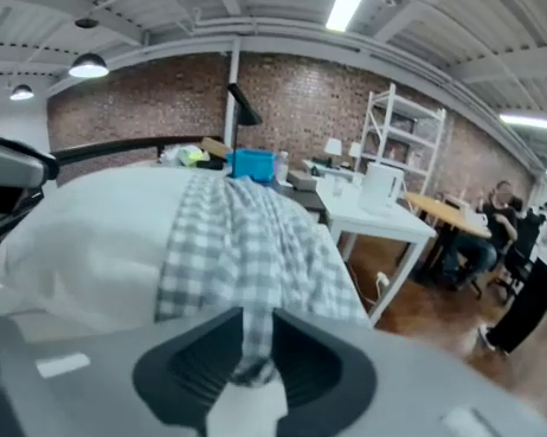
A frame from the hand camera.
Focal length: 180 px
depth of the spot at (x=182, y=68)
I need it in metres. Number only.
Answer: 2.31
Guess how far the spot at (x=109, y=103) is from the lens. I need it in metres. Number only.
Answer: 2.48
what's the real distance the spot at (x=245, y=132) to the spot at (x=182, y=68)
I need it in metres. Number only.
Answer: 1.64
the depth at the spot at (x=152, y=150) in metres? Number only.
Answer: 2.91
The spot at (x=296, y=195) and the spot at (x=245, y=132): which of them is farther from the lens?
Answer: spot at (x=245, y=132)
